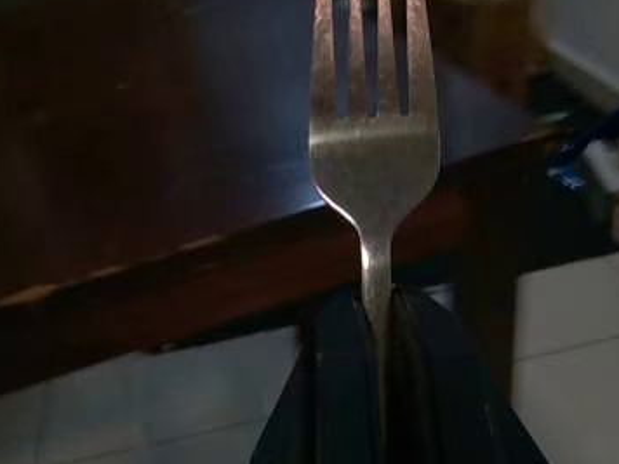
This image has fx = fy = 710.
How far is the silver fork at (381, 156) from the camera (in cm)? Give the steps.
Real span ≈ 2.2 cm
Opposite edges: (310, 156), (439, 156)
Apparent span = 439 − 310 = 129 px
Depth = focal length × real span ÷ apparent span = 710 × 2.2 ÷ 129 = 12.1 cm
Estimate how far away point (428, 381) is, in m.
0.08
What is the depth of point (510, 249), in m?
0.49
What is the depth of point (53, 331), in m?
0.40
